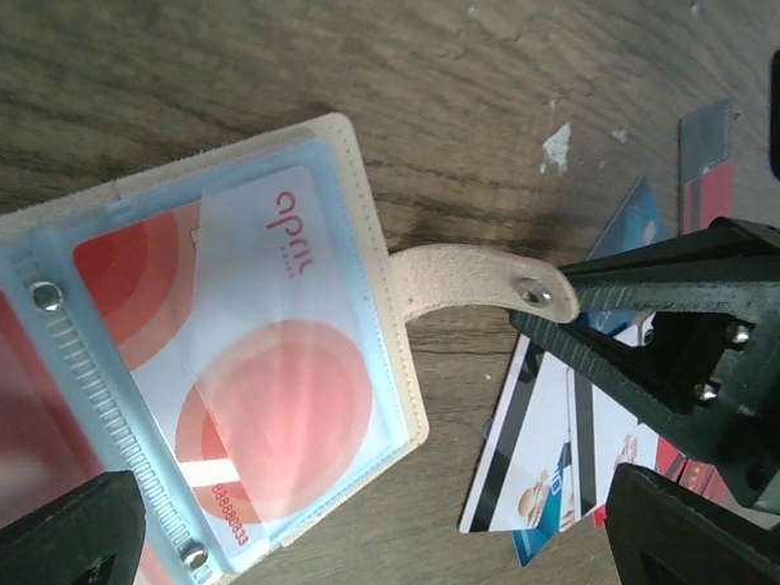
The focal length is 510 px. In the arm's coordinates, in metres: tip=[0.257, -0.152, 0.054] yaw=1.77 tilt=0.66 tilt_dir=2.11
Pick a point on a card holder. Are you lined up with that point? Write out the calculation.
Card holder: at (204, 297)
Where the gripper would land if lowered straight down: (277, 422)
Offset right in the picture ≈ -0.016 m
Offset up in the picture ≈ 0.034 m
Picture right, in the arm's axes = (cos(yaw), sin(yaw)) = (cos(1.77), sin(1.77)) = (-0.198, 0.980)
Picture up, in the arm's axes = (-sin(yaw), cos(yaw)) = (-0.980, -0.198)
Move = offset right × picture right + offset up × picture up = -0.016 × (-0.198, 0.980) + 0.034 × (-0.980, -0.198) = (-0.030, -0.022) m
Target = tip + move = (0.257, -0.152) + (-0.030, -0.022) = (0.227, -0.174) m
Distance to move = √((-0.030)² + (-0.022)²) = 0.037 m
Lined up (within 0.02 m)? 0.037 ≥ 0.02, so no
